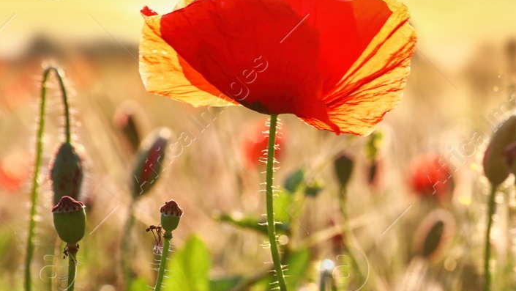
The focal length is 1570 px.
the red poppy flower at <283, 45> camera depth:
33 centimetres
